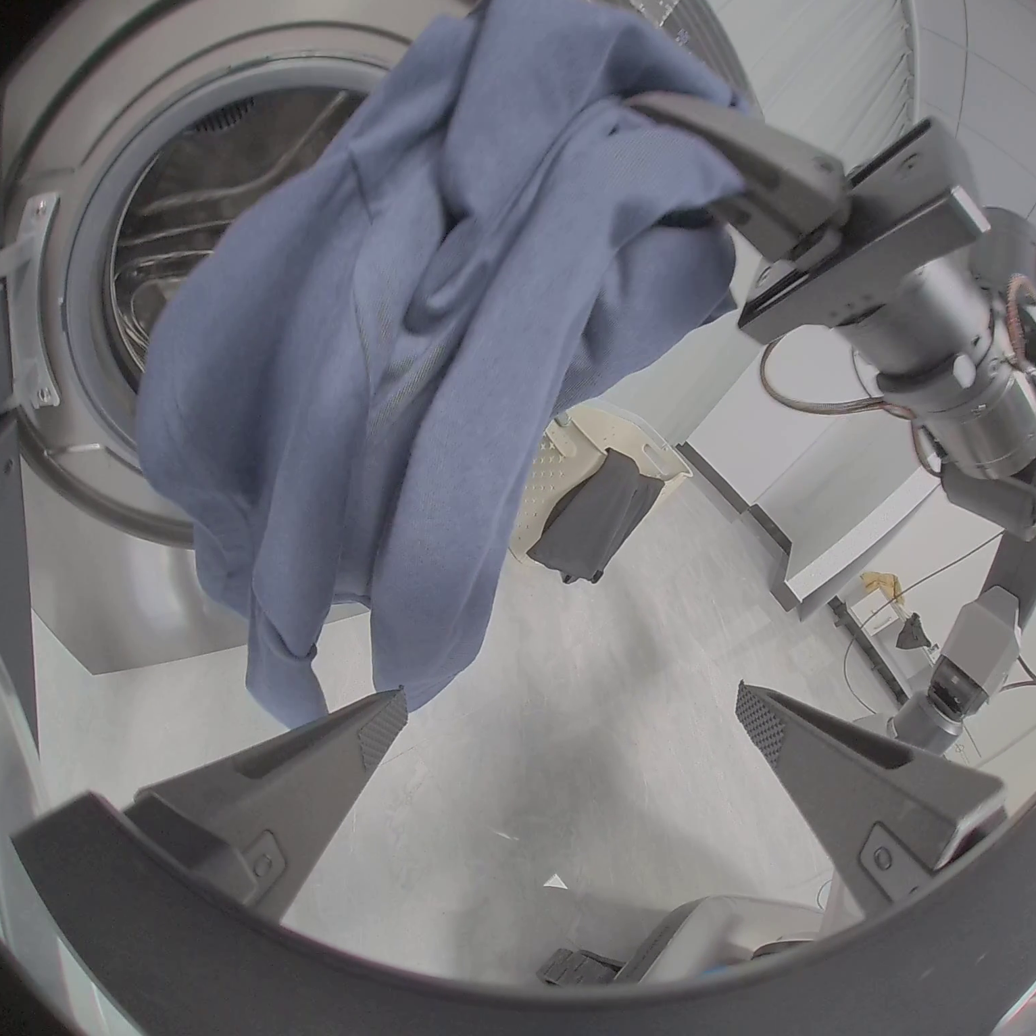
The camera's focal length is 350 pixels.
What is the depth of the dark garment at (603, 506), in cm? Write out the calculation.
True span ≈ 25.8 cm
Edge pixels: (557, 570), (635, 463)
Apparent span = √((635 - 557)² + (570 - 463)²) = 132 px
Distance = focal length · true span / apparent span = 350 · 25.8 / 132 = 68.4 cm
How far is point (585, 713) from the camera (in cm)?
62.5
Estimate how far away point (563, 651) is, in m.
0.706
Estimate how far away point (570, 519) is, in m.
0.649
